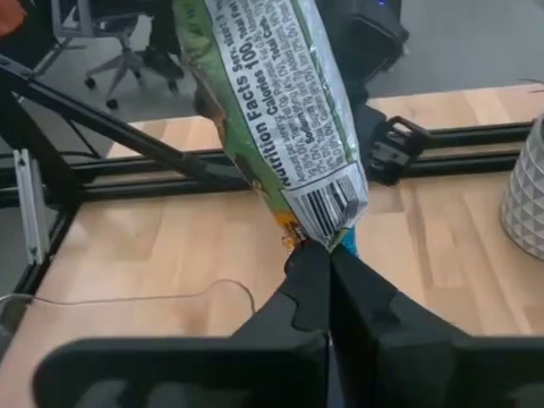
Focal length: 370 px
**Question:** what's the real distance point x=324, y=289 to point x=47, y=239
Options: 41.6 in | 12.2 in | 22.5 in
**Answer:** 22.5 in

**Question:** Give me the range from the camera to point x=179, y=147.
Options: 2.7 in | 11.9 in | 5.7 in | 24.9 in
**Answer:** 24.9 in

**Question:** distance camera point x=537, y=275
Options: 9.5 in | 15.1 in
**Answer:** 15.1 in

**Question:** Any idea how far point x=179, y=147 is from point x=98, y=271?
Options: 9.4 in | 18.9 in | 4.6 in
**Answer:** 9.4 in

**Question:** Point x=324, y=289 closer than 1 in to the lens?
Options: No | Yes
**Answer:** No

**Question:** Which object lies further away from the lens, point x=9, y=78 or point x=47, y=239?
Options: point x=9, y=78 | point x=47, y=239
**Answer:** point x=47, y=239

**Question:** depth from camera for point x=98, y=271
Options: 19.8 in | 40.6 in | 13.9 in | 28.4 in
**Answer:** 19.8 in

